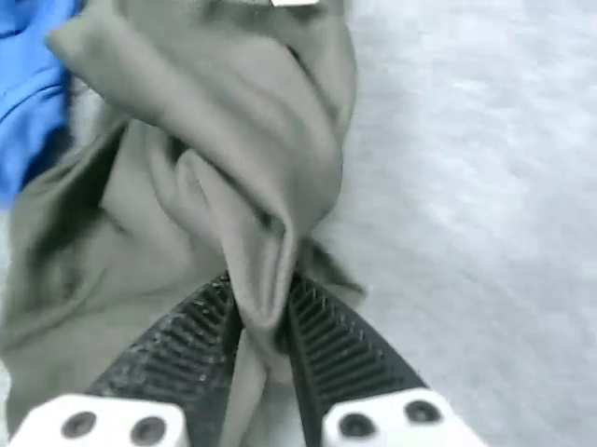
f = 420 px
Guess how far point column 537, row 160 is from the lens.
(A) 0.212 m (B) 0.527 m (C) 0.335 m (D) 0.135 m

A

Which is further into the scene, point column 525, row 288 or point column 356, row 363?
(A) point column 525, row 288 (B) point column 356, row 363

A

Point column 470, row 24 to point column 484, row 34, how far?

0.009 m

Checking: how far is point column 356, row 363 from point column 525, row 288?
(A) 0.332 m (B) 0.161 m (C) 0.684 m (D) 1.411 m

B

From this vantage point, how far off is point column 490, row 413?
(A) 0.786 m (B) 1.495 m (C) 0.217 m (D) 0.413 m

C

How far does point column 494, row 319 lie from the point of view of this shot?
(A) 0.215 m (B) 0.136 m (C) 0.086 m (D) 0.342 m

A

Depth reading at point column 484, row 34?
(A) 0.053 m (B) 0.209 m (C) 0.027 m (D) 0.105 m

B

